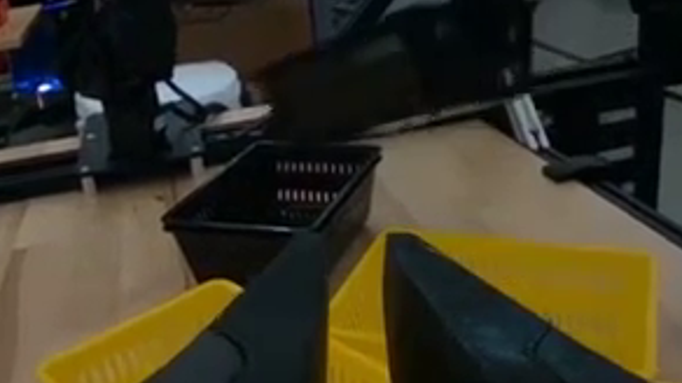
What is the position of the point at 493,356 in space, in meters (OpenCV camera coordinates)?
(0.014, 0.015, 0.072)

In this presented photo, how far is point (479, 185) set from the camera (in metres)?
0.662

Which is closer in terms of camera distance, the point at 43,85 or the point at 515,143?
the point at 515,143

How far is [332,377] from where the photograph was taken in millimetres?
366

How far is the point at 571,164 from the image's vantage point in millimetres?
655

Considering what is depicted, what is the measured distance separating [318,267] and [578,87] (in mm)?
762

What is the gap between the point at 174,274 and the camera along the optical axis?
56.2 centimetres

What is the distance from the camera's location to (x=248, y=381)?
6.4 cm

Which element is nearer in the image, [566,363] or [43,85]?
[566,363]

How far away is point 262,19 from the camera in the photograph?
256.1 cm

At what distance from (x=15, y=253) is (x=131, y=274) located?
12.7 centimetres

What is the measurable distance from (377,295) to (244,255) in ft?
0.377

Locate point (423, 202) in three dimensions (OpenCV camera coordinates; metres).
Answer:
(0.068, 0.008, 0.640)

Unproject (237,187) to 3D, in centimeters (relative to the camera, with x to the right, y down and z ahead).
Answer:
(-8.0, -0.3, 57.4)

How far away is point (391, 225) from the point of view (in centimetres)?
60.2

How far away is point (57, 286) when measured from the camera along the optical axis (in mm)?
562

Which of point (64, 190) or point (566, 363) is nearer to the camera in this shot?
point (566, 363)

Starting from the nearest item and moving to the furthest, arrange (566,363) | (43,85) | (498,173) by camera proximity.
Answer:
(566,363) → (498,173) → (43,85)

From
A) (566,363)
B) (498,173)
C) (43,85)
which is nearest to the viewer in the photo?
(566,363)

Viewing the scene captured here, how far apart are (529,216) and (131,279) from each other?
306mm

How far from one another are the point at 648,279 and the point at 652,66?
472 millimetres

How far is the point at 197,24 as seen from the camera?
2547mm

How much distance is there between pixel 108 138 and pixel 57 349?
0.318m
